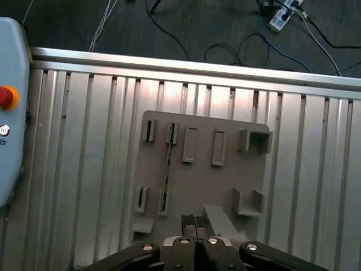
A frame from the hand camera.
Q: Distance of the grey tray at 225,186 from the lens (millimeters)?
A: 360
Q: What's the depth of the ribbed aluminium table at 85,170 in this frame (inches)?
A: 14.6
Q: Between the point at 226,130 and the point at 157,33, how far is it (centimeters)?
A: 103.3
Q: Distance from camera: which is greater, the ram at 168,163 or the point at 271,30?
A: point at 271,30
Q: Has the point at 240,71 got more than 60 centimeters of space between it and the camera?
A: nope
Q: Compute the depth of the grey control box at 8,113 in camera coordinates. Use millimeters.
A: 333
